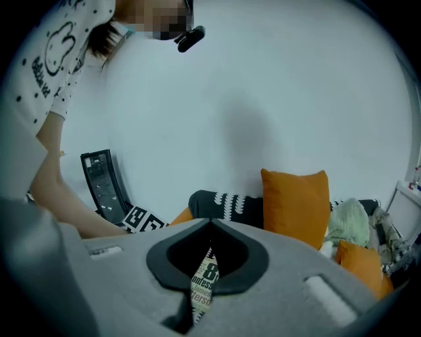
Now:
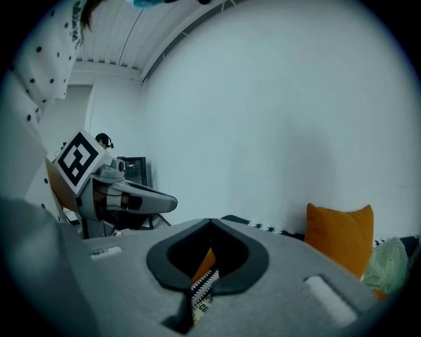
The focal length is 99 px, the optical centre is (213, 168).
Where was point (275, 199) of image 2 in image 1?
[234, 169]
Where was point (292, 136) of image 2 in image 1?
[244, 113]
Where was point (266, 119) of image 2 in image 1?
[220, 99]
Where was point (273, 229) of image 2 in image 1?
[237, 196]
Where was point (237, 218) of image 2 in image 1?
[206, 192]
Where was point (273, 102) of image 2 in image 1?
[227, 83]
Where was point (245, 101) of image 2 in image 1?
[202, 83]
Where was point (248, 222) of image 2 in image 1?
[216, 193]
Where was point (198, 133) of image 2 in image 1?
[160, 117]
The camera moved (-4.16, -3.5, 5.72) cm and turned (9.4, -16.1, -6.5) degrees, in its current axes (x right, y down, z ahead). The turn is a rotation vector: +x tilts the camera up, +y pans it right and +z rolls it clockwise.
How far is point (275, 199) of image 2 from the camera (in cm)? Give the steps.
In image 1: (234, 169)
Lens distortion: too large to triangulate
Depth ≈ 40.7 cm
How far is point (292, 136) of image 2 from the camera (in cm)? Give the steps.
In image 1: (244, 113)
Lens distortion: too large to triangulate
Depth ≈ 33.7 cm
